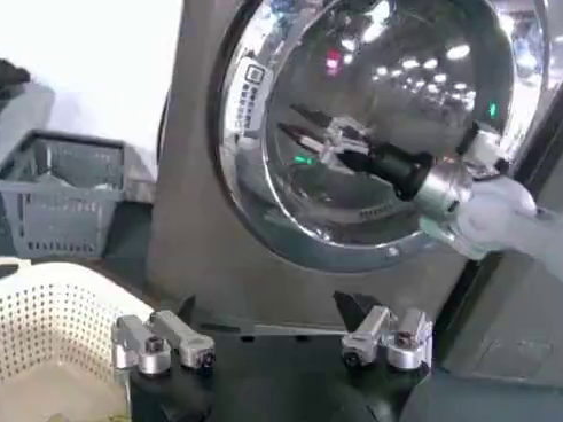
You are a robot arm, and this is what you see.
Can you tell if the grey basket @ x=57, y=195 is more than 40 centimeters away from the camera? Answer: Yes.
Quick one: depth of the door @ x=390, y=68? Answer: 62.7 centimeters.
Estimate the distance between the camera and the white basket @ x=12, y=331. Answer: 58.4 centimeters.
I want to know how far the spot at pixel x=455, y=25 is from the camera. Answer: 61.5 centimeters.
Measure how much further back the spot at pixel x=131, y=282 is relative to the spot at pixel x=469, y=179. Answer: 48.5 centimeters.
Which one's further back, the spot at pixel x=226, y=45 or the spot at pixel x=386, y=57? Answer: The spot at pixel x=386, y=57.
What depth does the camera see the spot at pixel x=195, y=312 at? Answer: 72.3 centimeters.
the depth at the spot at pixel x=382, y=194? Answer: 73.7 centimeters.
